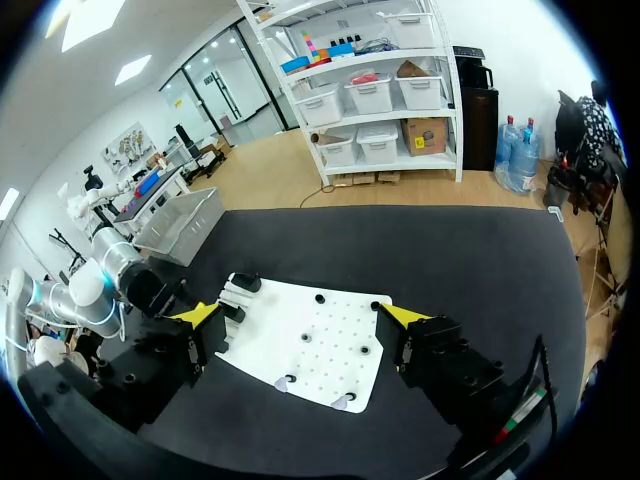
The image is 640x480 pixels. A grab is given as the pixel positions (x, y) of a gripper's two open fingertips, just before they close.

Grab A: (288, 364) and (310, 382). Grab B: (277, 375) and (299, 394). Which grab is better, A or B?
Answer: B

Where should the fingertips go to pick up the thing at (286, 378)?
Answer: [[272, 379], [307, 385]]

